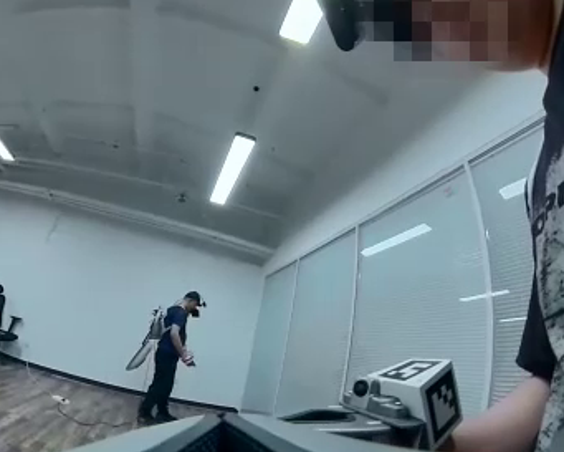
1. For the log: distance between the spot at column 138, row 237 and the spot at column 156, row 187, in cm?
88
2. For the log: distance between the spot at column 161, row 376 and the spot at column 220, row 113, in cm?
318
3. For the log: distance between the spot at column 303, row 163 and the spot at column 379, row 118, in cm?
120
4. Figure out whether the spot at column 303, row 163 or the spot at column 161, row 376 is nearer the camera.
spot at column 161, row 376
5. 700 cm — is the spot at column 220, row 113 closer than that to the camera? Answer yes or no.
Yes
6. Is the spot at column 379, row 118 farther from the camera than the spot at column 138, row 237, or is it the other way around?
spot at column 138, row 237
7. What's the depth to the spot at column 156, row 187, in cm?
385
